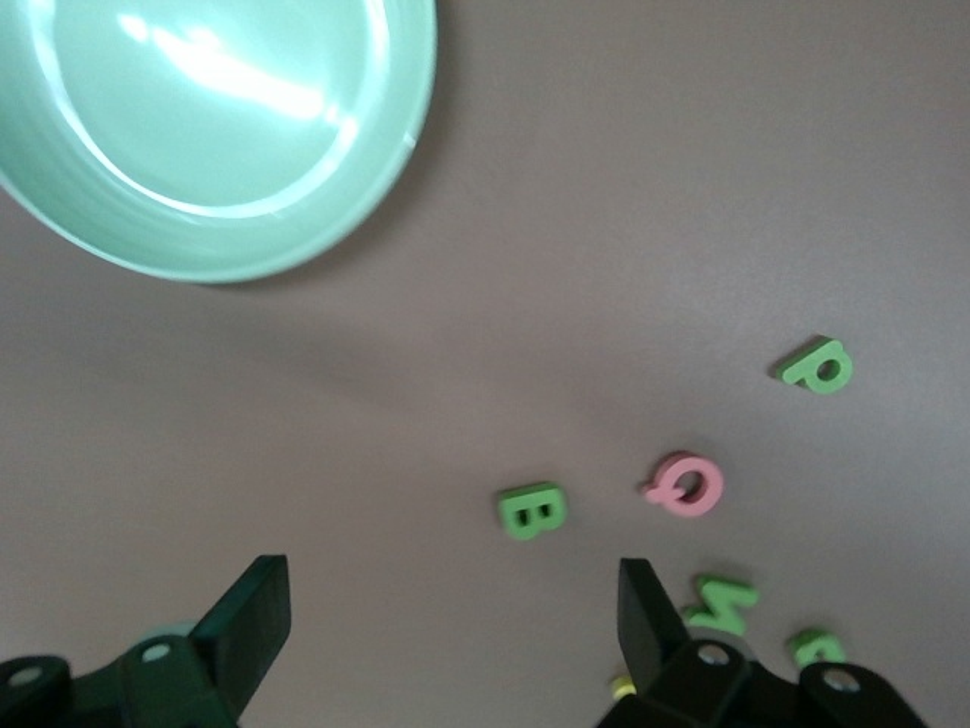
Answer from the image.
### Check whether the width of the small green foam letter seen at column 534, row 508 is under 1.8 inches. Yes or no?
yes

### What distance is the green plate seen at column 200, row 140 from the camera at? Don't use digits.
ten inches

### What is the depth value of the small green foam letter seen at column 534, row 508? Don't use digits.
twelve inches

